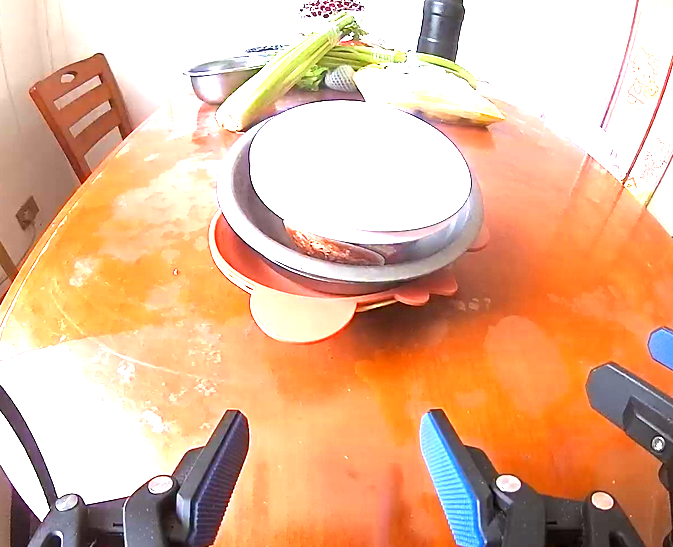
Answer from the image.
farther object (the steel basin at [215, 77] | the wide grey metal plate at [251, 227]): steel basin
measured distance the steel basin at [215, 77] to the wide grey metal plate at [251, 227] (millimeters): 419
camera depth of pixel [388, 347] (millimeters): 175
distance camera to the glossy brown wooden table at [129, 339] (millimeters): 167
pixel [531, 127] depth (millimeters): 567
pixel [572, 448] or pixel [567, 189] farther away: pixel [567, 189]
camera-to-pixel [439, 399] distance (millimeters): 154
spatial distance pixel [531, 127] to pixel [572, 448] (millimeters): 642
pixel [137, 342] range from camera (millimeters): 166
